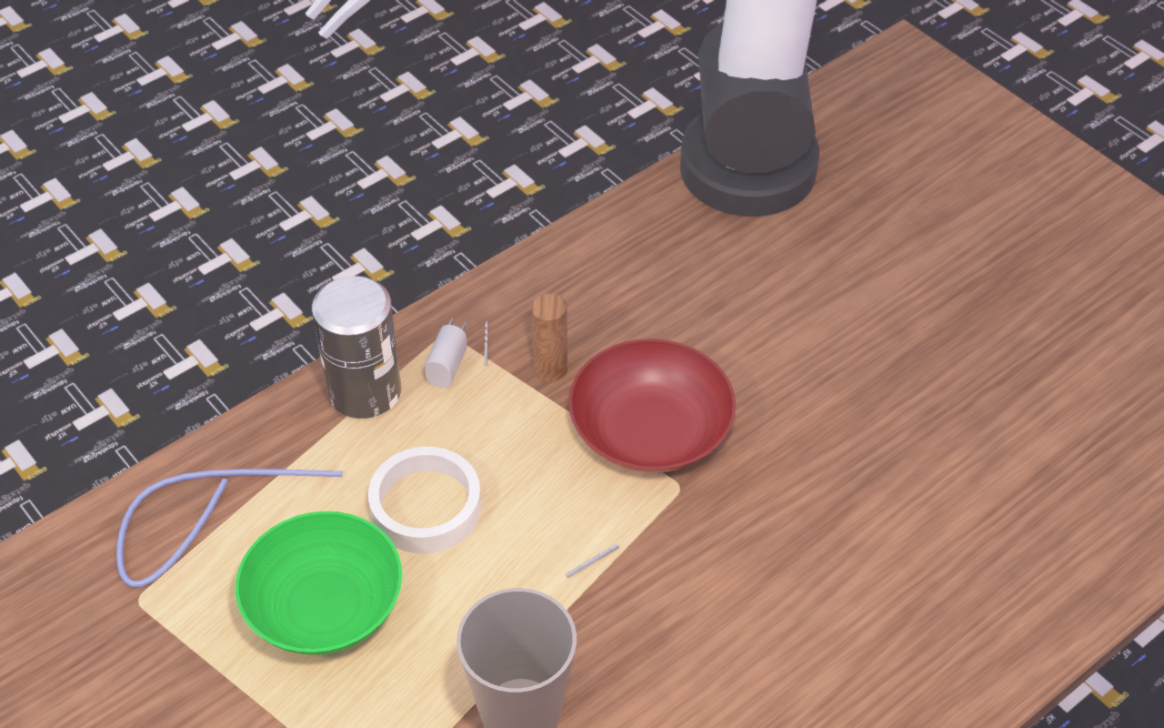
the can at [357, 347] depth from viewpoint (meters) = 1.45
measured depth of the bowl at [652, 405] (meters) = 1.54
distance from camera to the surface at [273, 618] (meters) = 1.39
the surface at [386, 585] distance from viewpoint (meters) = 1.40
distance camera to the surface at [235, 105] (meters) = 2.98
camera-to-surface at [500, 684] distance (meters) = 1.36
the surface at [362, 322] distance from viewpoint (meters) = 1.44
depth to the surface at [528, 604] (meters) = 1.30
